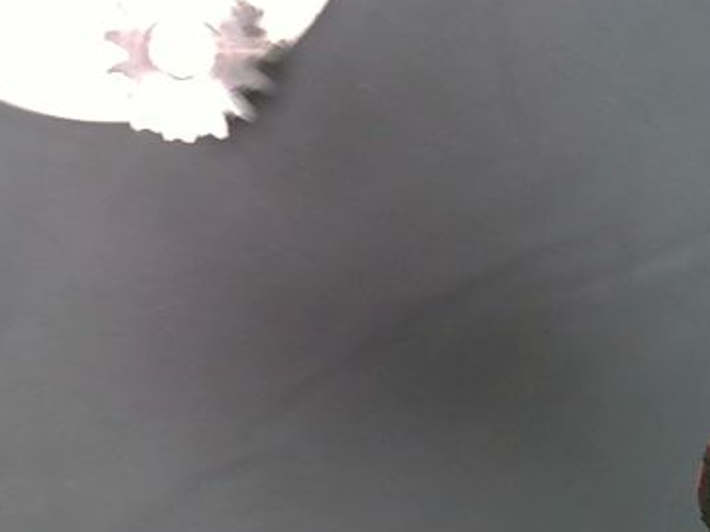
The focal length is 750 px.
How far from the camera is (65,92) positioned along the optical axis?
0.196m

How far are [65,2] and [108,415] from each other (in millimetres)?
128

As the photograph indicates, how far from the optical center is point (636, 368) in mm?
243

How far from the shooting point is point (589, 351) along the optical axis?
0.788 ft

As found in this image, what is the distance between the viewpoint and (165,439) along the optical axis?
0.242 meters

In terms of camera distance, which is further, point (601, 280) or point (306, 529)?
point (306, 529)

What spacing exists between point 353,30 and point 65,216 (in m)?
0.098

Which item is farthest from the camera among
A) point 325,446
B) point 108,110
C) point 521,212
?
point 325,446

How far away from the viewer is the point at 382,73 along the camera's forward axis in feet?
0.676

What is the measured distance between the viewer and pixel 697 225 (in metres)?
0.229

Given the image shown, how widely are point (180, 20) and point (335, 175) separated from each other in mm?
62

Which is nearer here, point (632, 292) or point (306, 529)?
point (632, 292)

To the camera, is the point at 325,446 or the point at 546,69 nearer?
the point at 546,69

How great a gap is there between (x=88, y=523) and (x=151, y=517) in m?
0.022

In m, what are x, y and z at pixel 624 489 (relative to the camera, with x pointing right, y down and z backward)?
(0.089, 0.074, -0.259)

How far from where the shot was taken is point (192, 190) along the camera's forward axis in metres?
0.214

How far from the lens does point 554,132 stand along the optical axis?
0.708ft

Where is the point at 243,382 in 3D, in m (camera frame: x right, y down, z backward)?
(-0.036, 0.037, -0.236)

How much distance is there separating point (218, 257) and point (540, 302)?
9.8 cm

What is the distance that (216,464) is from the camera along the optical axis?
0.247 m

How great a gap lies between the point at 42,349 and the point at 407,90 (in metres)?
0.137

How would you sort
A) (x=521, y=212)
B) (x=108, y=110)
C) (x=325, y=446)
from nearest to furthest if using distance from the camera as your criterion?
(x=108, y=110) < (x=521, y=212) < (x=325, y=446)

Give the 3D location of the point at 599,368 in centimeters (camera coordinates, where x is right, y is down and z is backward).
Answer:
(7.5, 3.2, -24.2)
